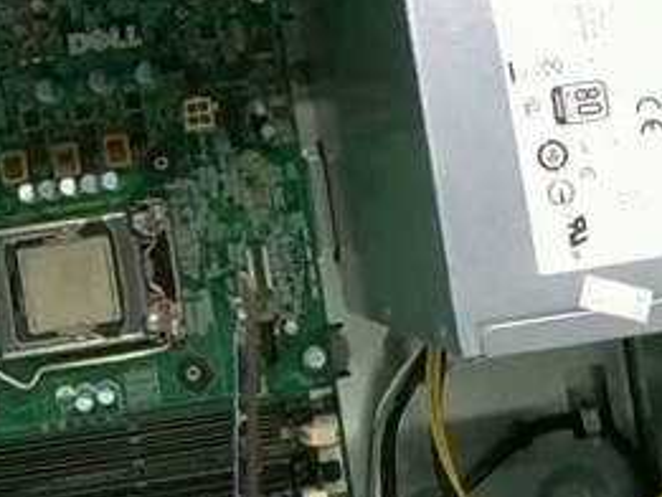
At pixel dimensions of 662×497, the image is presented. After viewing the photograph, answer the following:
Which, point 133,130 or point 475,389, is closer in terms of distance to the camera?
point 133,130

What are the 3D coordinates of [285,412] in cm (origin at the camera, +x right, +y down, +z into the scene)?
(-1.6, 5.7, 35.4)

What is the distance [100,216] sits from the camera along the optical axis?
0.343 meters

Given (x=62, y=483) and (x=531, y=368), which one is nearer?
(x=62, y=483)

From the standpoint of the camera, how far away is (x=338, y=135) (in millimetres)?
332

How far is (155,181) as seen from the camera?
35.0 cm

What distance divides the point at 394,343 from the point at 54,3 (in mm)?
172

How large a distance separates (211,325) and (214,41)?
100mm

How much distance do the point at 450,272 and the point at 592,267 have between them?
3.1 cm

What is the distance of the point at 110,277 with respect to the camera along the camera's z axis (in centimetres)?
34.3

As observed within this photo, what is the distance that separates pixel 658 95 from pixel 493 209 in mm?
44

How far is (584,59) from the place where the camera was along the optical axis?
226mm

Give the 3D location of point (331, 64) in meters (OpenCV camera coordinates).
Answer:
(0.000, -0.058, 0.319)

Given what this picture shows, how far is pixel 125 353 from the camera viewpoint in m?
0.346

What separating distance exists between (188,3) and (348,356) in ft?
0.454

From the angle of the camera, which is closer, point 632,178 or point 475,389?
point 632,178

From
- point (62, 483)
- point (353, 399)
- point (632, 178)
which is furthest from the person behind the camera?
point (353, 399)

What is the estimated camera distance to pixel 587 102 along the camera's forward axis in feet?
0.741

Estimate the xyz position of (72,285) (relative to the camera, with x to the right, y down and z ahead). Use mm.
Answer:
(-89, 13, 341)

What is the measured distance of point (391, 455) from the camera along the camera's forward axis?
36.2 cm

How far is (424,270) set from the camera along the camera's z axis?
0.801 ft

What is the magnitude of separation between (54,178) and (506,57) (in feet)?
0.591

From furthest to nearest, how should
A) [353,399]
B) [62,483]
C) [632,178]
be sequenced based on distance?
1. [353,399]
2. [62,483]
3. [632,178]
